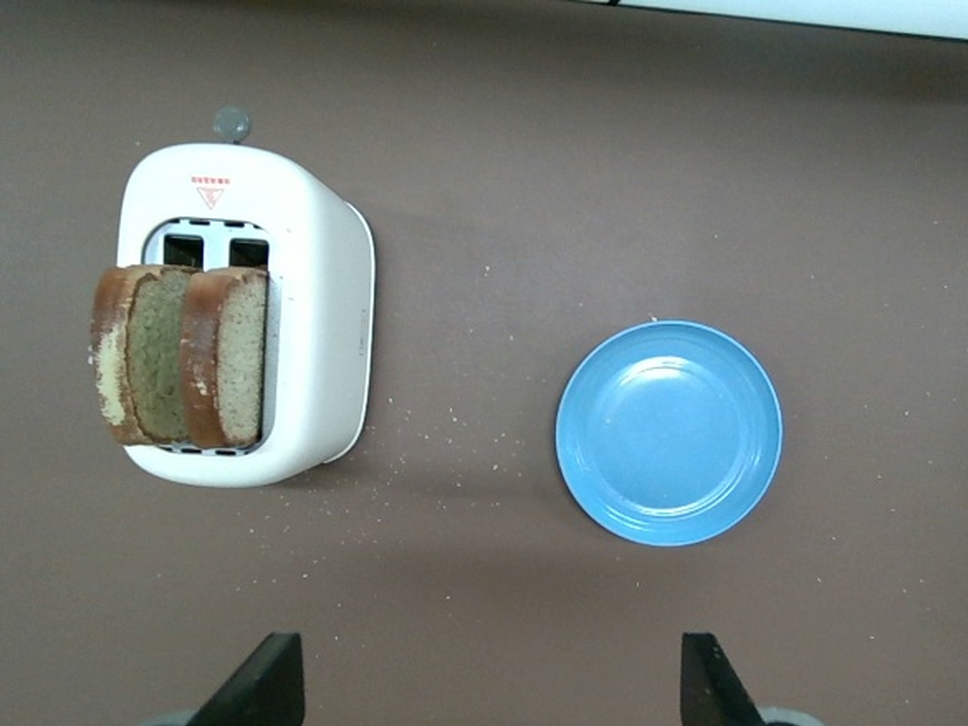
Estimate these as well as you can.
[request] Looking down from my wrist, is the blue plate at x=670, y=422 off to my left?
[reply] No
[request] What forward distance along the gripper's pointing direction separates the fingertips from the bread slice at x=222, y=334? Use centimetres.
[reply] 18.5 cm
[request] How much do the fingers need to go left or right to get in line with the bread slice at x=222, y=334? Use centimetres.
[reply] 15.7 cm left
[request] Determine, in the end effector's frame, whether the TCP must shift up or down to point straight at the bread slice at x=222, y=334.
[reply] Up
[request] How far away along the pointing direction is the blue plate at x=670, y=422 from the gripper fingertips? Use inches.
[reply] 16.3 in
